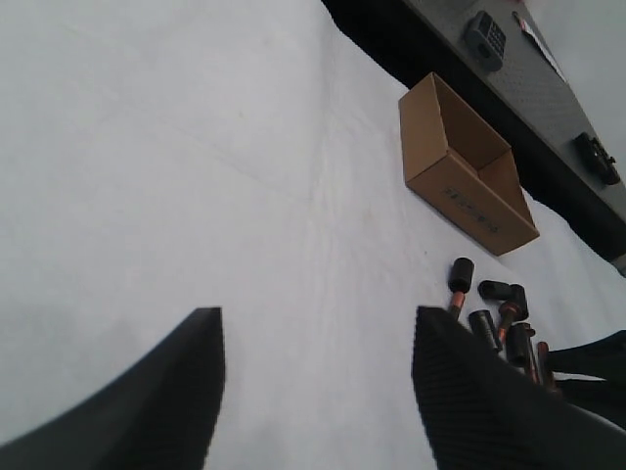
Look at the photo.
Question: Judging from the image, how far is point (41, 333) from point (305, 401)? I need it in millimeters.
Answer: 127 mm

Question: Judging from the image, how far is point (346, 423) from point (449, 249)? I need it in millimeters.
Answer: 227 mm

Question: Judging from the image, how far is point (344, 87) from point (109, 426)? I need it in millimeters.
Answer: 428 mm

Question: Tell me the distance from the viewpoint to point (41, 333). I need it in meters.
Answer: 0.182 m

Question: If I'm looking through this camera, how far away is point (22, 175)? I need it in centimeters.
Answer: 20.8 cm

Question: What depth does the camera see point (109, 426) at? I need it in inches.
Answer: 2.7 in

